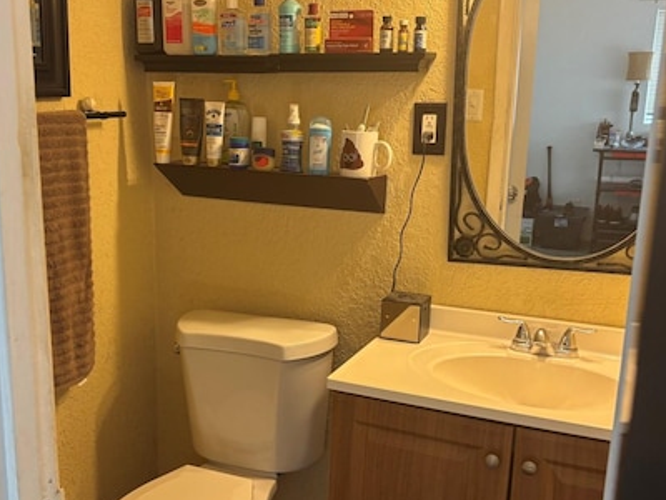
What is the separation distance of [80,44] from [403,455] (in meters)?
1.26

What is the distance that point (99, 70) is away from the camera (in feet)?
6.63

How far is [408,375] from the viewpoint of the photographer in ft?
5.71

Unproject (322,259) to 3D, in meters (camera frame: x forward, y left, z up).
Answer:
(2.16, 0.03, -0.03)

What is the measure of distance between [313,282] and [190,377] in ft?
1.40

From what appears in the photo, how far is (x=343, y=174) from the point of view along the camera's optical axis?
6.46ft

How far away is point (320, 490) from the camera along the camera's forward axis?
2.26m

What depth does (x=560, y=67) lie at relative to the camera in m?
1.86

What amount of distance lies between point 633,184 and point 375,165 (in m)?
0.61

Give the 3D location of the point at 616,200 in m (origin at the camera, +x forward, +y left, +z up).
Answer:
(1.85, -0.65, 0.11)

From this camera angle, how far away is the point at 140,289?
230 centimetres

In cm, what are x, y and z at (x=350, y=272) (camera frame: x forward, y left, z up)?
(213, -5, -6)

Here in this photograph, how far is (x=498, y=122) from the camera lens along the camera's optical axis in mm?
1937

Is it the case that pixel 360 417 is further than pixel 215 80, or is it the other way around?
pixel 215 80

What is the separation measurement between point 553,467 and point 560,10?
102cm

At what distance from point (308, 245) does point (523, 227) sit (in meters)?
0.58

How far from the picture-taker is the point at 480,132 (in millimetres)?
1956

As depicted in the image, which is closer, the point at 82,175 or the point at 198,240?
the point at 82,175

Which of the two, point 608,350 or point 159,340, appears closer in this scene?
point 608,350

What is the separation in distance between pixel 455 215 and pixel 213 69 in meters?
0.75

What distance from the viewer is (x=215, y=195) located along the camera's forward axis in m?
2.19
